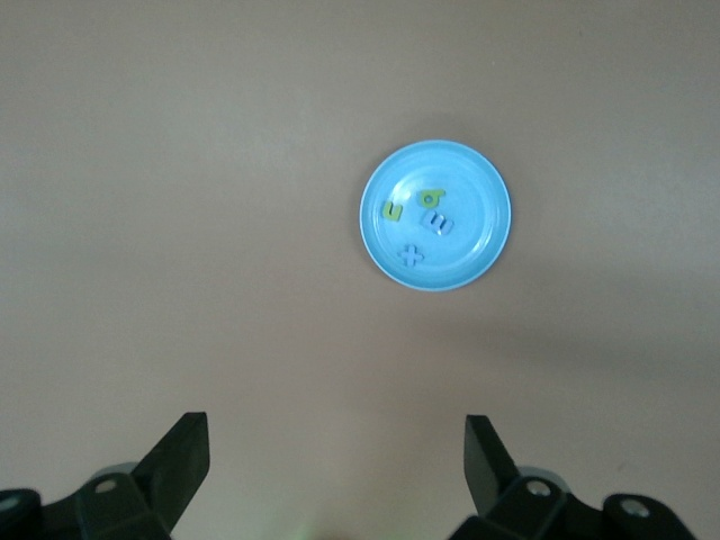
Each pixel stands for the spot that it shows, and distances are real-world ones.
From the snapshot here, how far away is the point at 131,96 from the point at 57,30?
0.136 metres

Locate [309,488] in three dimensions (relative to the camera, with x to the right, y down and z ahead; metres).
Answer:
(-0.086, 0.344, 0.698)

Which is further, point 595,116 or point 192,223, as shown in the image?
point 192,223

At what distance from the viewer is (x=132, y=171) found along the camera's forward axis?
64.2cm

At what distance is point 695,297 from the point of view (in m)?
0.587

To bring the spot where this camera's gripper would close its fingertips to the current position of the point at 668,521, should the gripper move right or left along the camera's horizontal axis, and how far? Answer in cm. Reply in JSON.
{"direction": "right", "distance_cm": 7.5}

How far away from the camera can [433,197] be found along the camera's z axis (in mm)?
596

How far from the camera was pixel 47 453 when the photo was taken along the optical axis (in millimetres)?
740

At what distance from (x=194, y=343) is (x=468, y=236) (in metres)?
0.445

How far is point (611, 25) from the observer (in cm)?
54.3

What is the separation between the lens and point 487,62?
1.857 feet

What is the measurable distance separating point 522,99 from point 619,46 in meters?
0.130

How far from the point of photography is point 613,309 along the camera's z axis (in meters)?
0.601

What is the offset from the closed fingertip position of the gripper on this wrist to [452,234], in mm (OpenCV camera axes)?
(134, -118, 439)

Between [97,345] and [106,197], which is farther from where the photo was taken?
[97,345]

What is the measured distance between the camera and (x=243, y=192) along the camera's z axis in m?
0.630

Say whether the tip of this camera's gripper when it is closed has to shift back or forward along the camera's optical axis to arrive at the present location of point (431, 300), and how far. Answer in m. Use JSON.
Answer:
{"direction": "forward", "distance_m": 0.462}

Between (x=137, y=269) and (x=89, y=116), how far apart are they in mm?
233

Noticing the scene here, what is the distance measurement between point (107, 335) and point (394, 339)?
457 millimetres

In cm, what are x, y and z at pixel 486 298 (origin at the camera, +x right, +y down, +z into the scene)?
(17.4, 3.4, 61.7)

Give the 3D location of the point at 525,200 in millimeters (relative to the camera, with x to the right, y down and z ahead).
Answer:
(220, -100, 589)

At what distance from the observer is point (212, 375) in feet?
2.242

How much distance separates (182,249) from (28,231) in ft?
0.835

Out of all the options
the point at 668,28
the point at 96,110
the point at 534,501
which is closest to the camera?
the point at 534,501

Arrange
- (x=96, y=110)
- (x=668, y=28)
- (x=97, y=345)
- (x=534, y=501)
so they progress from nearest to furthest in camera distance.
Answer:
1. (x=534, y=501)
2. (x=668, y=28)
3. (x=96, y=110)
4. (x=97, y=345)

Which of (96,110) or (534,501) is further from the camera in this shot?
(96,110)

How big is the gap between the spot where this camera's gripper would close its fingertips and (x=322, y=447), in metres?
0.562
